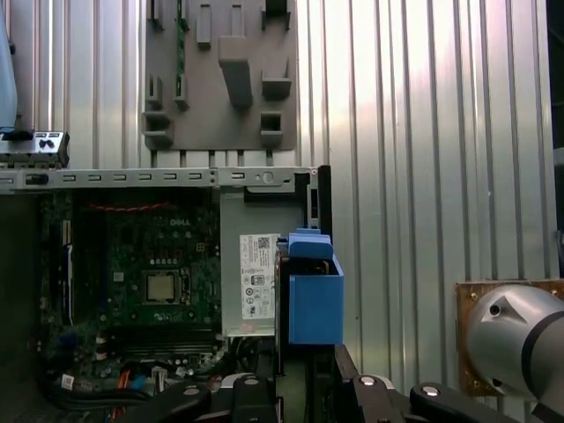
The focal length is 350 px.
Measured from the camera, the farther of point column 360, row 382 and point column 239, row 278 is point column 239, row 278.
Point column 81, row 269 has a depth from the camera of 0.396m.
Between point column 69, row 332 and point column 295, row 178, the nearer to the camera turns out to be point column 295, row 178.
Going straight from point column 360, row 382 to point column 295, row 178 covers 0.223m.
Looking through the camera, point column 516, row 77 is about 0.506m away.
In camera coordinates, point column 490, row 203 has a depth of 0.496m.
